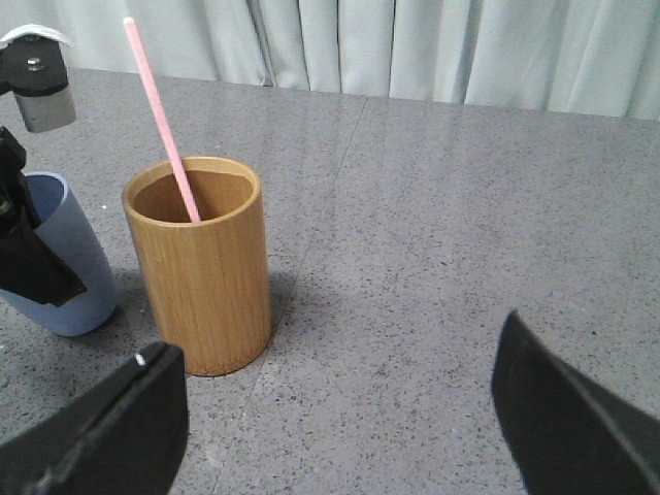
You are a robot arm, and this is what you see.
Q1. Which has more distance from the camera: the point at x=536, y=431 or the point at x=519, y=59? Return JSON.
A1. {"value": "point at x=519, y=59"}

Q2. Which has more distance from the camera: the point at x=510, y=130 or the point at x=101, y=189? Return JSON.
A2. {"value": "point at x=510, y=130"}

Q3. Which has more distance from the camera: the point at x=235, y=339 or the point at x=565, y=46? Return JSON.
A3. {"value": "point at x=565, y=46"}

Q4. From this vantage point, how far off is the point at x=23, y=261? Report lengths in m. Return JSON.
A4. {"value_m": 0.285}

